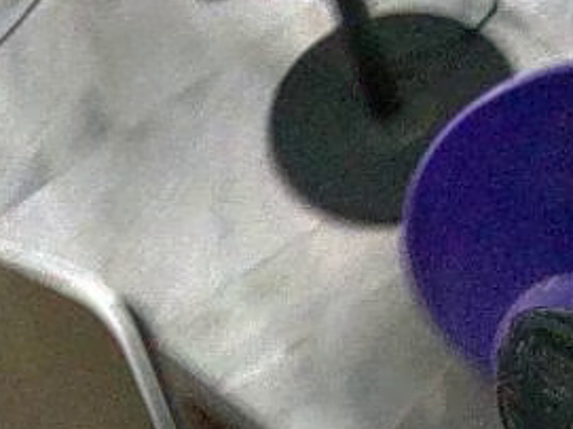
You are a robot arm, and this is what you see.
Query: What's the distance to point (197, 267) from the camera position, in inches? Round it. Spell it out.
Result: Thirty-nine inches
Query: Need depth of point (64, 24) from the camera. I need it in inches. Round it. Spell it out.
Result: Forty-nine inches
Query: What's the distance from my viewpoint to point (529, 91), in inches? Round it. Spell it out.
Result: Twenty-six inches
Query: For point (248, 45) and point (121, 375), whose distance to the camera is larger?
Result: Point (248, 45)
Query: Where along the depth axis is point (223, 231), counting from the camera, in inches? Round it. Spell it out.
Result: Forty inches
